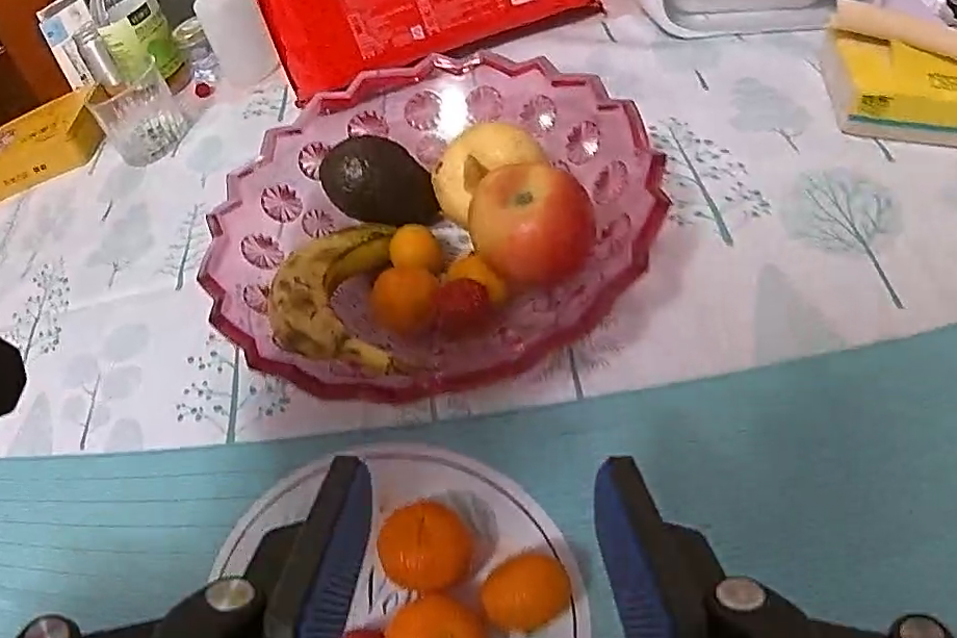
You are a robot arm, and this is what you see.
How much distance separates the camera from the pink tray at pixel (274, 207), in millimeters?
408

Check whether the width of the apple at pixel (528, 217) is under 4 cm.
No

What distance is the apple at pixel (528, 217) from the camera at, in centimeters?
32.2

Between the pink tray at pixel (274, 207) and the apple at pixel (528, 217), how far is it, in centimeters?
18.6

